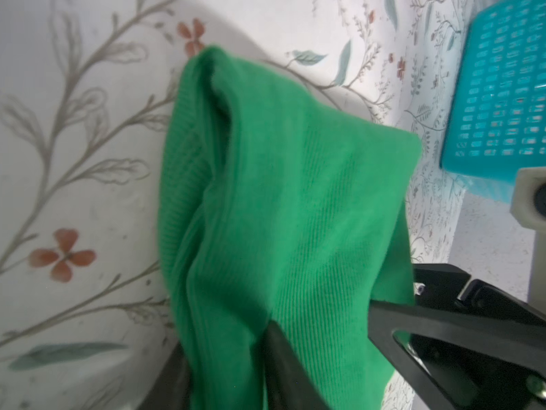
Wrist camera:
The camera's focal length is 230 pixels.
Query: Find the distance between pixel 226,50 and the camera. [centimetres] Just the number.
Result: 8
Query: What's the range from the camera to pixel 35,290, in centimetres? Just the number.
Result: 5
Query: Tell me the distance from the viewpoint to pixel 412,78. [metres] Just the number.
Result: 0.23
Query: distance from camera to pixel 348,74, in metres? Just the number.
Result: 0.15
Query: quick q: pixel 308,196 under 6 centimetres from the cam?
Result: no
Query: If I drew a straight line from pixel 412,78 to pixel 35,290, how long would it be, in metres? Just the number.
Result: 0.29
